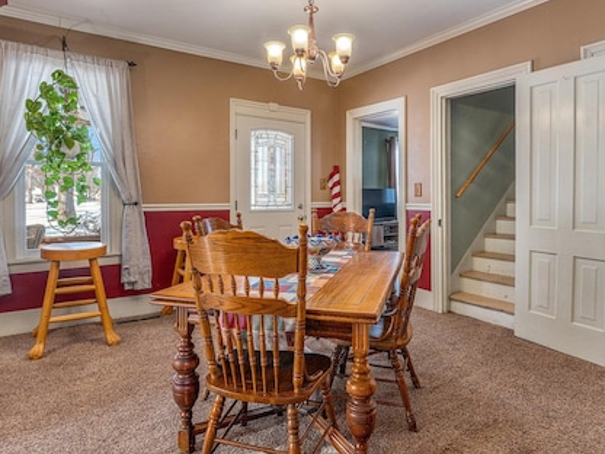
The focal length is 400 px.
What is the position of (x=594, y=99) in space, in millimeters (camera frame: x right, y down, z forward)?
(2007, -878, 2605)

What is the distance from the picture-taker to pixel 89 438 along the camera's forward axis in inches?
78.9

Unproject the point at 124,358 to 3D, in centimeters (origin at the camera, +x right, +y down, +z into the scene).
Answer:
(-127, 93, 298)

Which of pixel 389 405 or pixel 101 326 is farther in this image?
pixel 101 326

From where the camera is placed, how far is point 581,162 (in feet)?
8.91

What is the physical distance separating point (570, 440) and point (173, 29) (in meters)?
4.15

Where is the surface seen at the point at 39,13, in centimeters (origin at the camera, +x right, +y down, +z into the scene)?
(-219, -180, 336)

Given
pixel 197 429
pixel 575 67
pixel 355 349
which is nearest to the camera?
pixel 355 349

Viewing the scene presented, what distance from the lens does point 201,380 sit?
8.47ft

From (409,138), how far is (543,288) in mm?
1949

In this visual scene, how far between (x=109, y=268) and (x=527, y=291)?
365 cm

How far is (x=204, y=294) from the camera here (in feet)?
4.79

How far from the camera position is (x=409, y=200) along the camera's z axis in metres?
4.20

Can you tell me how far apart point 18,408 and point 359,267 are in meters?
2.02

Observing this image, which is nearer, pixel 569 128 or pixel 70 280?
pixel 569 128

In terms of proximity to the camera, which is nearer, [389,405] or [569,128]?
[389,405]

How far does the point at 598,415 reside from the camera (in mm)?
2066

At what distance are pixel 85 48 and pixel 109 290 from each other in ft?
7.24

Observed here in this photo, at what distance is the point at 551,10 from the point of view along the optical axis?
9.51 feet

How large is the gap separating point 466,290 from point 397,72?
96.3 inches

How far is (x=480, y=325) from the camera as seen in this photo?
3.55 metres

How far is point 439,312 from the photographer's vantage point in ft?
13.0

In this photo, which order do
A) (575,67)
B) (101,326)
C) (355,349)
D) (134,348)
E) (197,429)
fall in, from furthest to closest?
(101,326) > (134,348) > (575,67) > (197,429) > (355,349)
